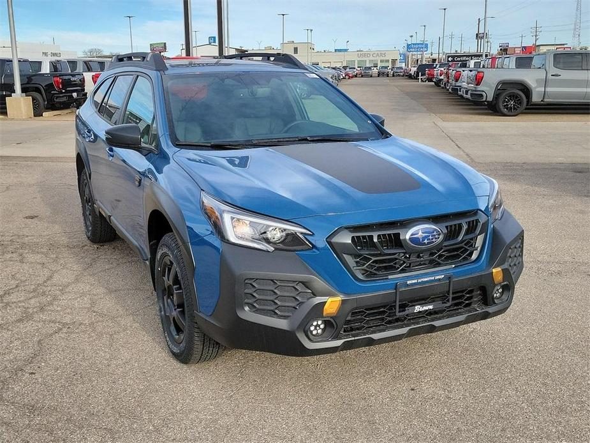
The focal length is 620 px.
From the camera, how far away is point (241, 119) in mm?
4145

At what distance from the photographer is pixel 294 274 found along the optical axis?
9.30 feet

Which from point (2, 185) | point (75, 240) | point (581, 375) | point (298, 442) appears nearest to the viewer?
point (298, 442)

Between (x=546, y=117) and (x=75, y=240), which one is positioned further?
(x=546, y=117)

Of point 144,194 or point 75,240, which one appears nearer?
point 144,194

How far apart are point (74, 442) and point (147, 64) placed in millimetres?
2832

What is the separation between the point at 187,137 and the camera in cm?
389

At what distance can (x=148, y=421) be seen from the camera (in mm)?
3014

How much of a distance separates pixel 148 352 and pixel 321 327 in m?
1.34

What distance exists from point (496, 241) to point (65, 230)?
483 centimetres

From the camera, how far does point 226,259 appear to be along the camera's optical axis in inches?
114

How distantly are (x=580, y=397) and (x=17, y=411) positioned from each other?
286 cm

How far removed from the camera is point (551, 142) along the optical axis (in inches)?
521

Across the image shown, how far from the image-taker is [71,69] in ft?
79.7

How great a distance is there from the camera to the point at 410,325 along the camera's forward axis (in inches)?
120

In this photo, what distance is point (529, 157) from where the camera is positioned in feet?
36.9

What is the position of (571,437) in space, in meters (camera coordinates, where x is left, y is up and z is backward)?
(-1.27, -0.99, -2.84)

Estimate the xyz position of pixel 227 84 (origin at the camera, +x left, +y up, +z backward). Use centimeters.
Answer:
(48, 97, -440)

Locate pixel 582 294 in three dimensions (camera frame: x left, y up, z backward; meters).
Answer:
(-2.13, -0.54, -4.58)

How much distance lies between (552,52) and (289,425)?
18.9 metres

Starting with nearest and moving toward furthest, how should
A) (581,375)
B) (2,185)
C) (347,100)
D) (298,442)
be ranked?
(298,442), (581,375), (347,100), (2,185)

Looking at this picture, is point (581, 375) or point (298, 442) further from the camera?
point (581, 375)

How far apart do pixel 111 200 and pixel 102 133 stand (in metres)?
0.58
